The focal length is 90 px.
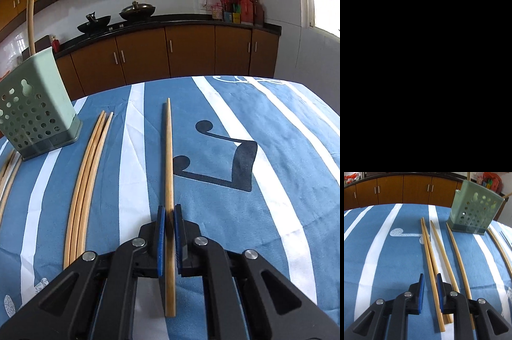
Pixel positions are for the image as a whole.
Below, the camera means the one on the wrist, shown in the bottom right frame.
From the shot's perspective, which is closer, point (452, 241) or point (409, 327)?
point (409, 327)

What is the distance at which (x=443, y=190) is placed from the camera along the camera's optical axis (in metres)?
1.040

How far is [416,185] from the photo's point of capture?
95.4cm

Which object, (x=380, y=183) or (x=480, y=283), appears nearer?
(x=480, y=283)

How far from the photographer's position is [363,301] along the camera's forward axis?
10.3 centimetres

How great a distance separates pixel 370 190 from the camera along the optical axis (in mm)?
859

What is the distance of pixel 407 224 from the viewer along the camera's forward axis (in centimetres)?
23.0

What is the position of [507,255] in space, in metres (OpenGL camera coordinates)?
(0.254, 0.001, -0.215)

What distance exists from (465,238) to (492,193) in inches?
5.66

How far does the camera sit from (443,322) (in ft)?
0.334

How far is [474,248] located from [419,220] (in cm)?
16.6

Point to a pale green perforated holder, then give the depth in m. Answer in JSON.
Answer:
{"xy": [474, 208], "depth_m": 0.181}

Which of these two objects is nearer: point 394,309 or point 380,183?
point 394,309

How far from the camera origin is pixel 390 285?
12.9 cm

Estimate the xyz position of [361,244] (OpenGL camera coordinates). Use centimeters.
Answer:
(-15.1, 2.5, -16.9)

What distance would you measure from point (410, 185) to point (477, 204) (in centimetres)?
117.1

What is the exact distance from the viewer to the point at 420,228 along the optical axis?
22.5cm

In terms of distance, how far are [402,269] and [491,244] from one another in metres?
0.255
